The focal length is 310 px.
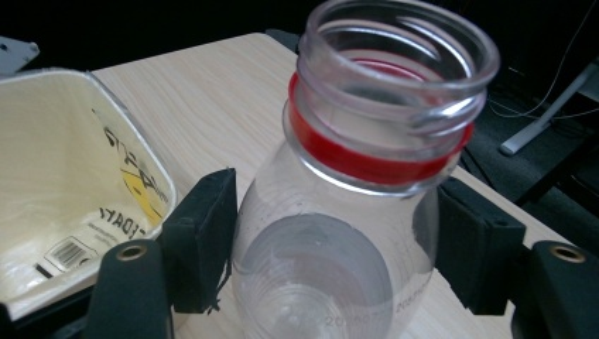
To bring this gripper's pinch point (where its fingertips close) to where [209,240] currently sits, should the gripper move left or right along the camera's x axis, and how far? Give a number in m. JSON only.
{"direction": "left", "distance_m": 0.030}

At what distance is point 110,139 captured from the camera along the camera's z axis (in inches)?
8.57

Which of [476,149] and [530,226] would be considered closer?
[530,226]

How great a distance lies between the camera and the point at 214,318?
0.812ft

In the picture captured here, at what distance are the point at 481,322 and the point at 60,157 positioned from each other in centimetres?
38.2

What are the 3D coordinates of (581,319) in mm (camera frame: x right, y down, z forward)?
(45, 24, 49)

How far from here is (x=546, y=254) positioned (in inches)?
2.48

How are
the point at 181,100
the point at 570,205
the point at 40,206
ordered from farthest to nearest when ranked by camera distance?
the point at 570,205 > the point at 181,100 > the point at 40,206

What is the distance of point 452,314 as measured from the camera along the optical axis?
0.904 feet

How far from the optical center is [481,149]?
1.402 m

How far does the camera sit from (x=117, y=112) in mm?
188

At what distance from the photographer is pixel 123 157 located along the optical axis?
0.705 ft

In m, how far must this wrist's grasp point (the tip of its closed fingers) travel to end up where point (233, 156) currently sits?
0.271

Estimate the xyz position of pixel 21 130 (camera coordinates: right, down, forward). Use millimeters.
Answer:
(-191, -27, 210)

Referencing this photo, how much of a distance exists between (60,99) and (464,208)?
0.834 feet

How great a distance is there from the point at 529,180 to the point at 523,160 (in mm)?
128

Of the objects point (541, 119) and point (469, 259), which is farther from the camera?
point (541, 119)

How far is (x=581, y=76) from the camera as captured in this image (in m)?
1.365

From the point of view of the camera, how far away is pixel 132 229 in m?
0.282

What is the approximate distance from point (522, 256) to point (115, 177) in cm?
28.5

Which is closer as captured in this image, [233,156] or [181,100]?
[233,156]

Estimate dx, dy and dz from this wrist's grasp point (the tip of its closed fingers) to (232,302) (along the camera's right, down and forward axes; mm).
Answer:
(-65, 106, 145)

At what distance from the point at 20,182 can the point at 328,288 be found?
0.266 m

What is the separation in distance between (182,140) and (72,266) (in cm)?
17.4

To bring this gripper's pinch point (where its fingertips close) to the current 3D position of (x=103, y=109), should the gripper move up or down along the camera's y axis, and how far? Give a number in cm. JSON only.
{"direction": "up", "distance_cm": 4.7}

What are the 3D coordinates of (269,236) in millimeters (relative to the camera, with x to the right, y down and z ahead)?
(-8, 18, 81)

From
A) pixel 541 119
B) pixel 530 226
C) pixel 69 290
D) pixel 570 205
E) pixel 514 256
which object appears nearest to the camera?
pixel 514 256
